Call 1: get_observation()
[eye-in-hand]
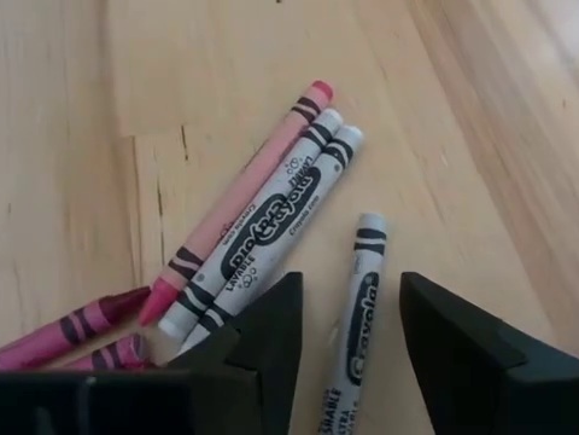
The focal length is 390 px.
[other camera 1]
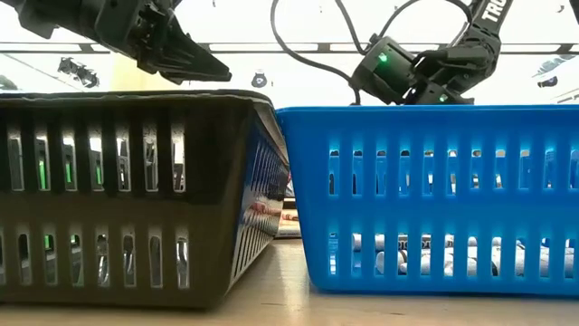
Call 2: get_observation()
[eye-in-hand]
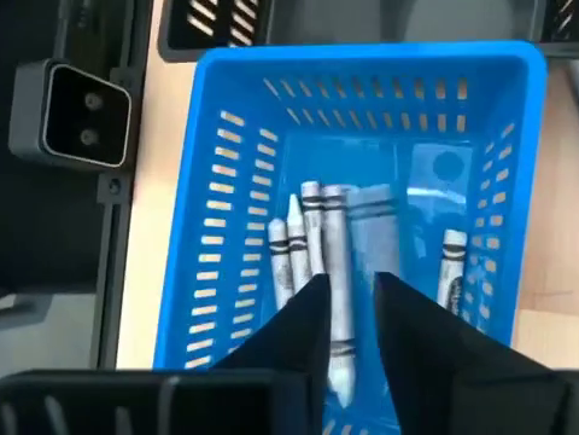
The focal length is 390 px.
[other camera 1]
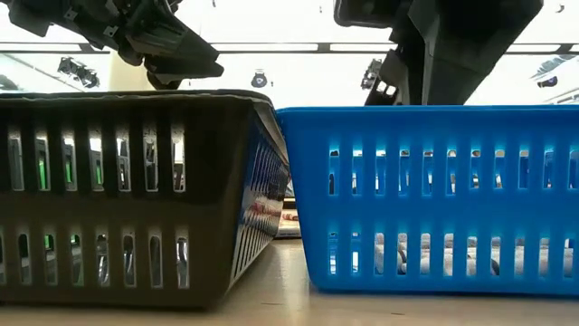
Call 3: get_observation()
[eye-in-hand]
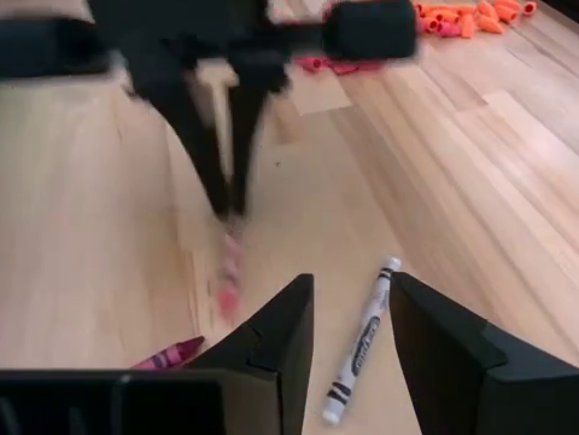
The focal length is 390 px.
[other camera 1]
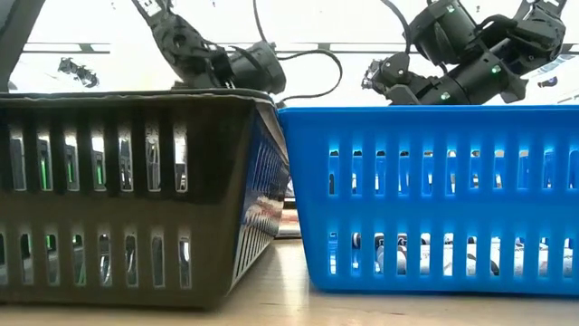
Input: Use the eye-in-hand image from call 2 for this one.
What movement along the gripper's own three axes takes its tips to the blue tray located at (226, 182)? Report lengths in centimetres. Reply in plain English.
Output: Estimate: 4.7 cm left, 1.5 cm up and 5.5 cm forward.
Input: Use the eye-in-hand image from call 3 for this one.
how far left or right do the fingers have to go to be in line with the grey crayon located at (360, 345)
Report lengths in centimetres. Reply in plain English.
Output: My estimate is 0.8 cm right.
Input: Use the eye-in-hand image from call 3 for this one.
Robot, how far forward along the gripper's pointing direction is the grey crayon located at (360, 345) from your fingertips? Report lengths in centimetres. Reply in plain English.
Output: About 4.9 cm.
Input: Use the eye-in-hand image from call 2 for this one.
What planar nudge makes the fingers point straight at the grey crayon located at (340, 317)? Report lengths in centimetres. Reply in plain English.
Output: Roughly 0.2 cm left and 4.0 cm down.
